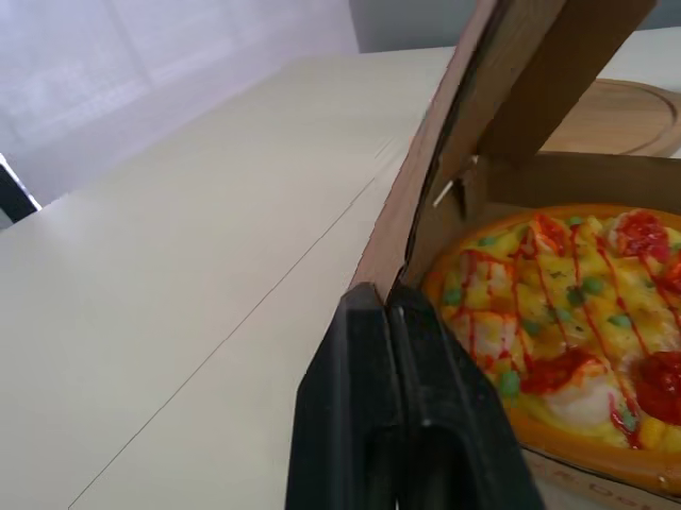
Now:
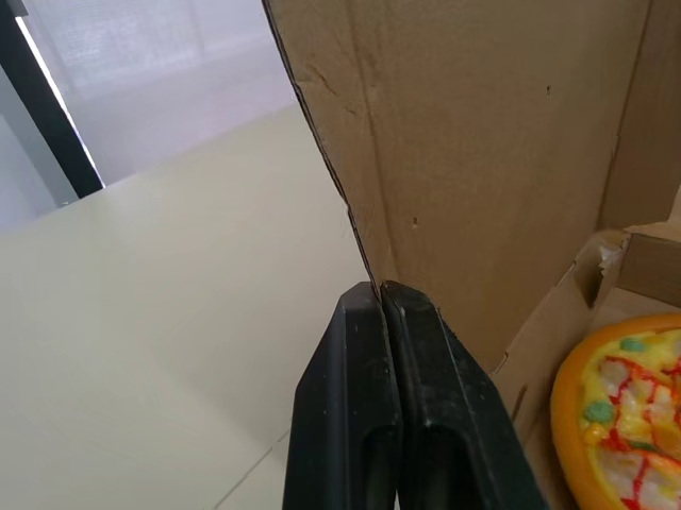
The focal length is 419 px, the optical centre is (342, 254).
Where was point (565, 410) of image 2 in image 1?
hidden
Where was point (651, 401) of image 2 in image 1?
[489, 277]
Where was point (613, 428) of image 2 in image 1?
[461, 305]
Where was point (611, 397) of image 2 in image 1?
[462, 284]
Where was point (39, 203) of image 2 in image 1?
out of view
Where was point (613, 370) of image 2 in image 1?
[467, 262]
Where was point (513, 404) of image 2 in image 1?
hidden
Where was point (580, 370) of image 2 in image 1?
[442, 269]
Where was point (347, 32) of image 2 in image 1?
moved
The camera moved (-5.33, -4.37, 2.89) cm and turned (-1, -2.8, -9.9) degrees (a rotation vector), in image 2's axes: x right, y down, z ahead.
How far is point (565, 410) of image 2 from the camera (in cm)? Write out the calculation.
Match in image 1: hidden, so can't triangulate
Depth ~ 19.6 cm
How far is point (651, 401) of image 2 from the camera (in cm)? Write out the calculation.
Match in image 1: (489, 277)
Lens distortion: small
Corrected for the turn = (489, 277) rotated by (1, 2.8, 9.9) degrees = (506, 297)
Parallax in x = 506 - 651 = -145 px
Pixels from centre = 506 - 342 = 164 px
Depth = (focal length * move right - pixels from centre * move ahead) / parallax = (419 * (-5.33) - 164 * 2.89) / (-145) = (-2233.27 - 473.96) / (-145) = -2707.23 / (-145) = 18.7 cm
